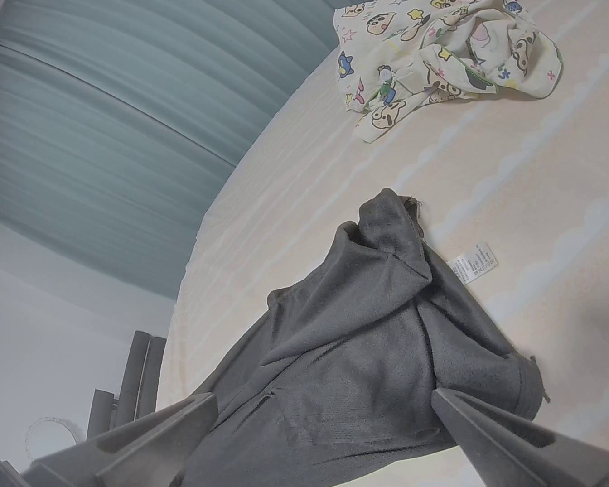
Q: Pixel (478, 314) and pixel (173, 448): which one is nearer to the camera?
A: pixel (173, 448)
Q: Pixel (480, 214) and pixel (298, 287): which one is nearer to the camera?
A: pixel (480, 214)
Q: Pixel (158, 197) and pixel (369, 288): which one is nearer to the camera?
A: pixel (369, 288)
